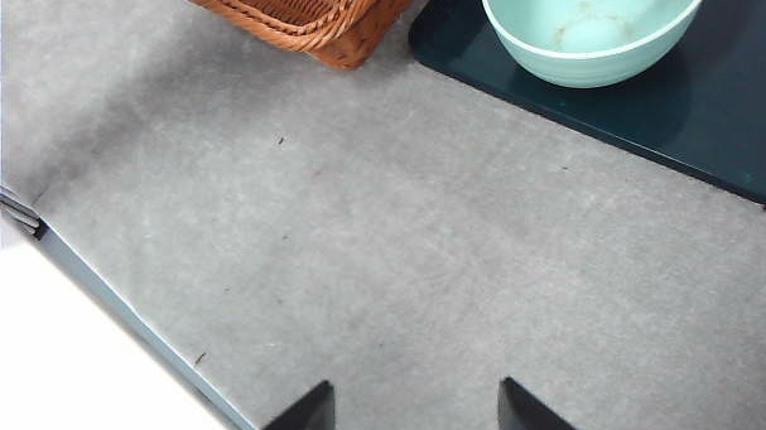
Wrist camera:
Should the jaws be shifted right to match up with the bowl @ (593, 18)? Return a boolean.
true
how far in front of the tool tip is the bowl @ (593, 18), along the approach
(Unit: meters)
0.288 m
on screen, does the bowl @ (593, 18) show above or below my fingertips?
above
